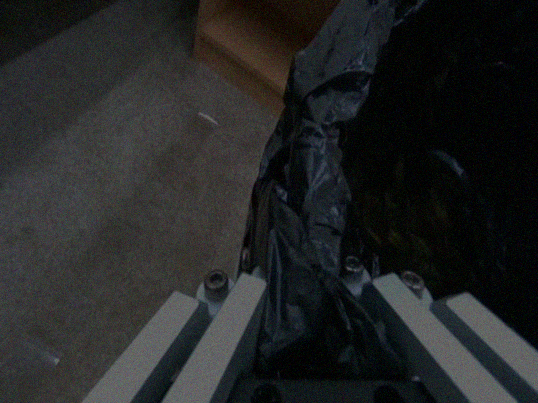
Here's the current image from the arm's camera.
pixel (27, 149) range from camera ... 43.5 centimetres.
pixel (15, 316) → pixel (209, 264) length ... 25.0 centimetres.
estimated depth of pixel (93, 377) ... 33.5 centimetres.
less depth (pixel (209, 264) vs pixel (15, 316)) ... Pixel (15, 316).
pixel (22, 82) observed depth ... 48.7 centimetres.
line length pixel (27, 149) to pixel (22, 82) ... 12.3 centimetres.
